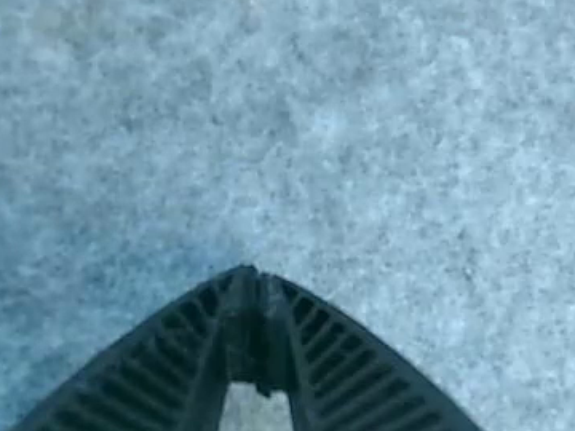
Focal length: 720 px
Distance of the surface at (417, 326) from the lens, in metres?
Approx. 0.132 metres

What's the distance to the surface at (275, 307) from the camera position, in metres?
Approx. 0.112 metres

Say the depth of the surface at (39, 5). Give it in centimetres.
Approx. 12.4 centimetres

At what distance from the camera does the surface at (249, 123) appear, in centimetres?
Approx. 12.9 centimetres

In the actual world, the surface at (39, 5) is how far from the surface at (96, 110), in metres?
Approx. 0.021 metres

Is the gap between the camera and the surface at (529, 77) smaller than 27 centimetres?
Yes

